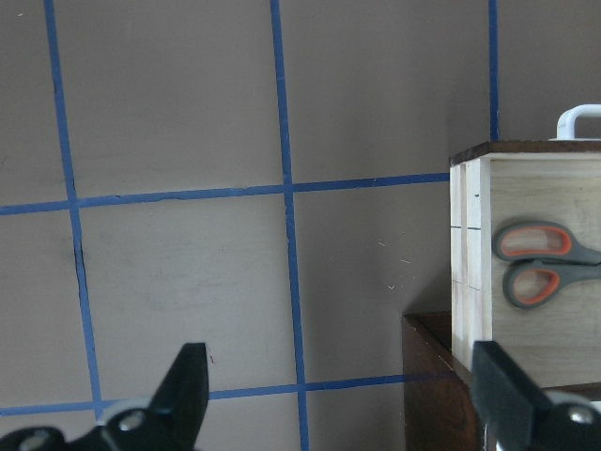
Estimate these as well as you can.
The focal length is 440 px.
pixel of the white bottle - not in the image
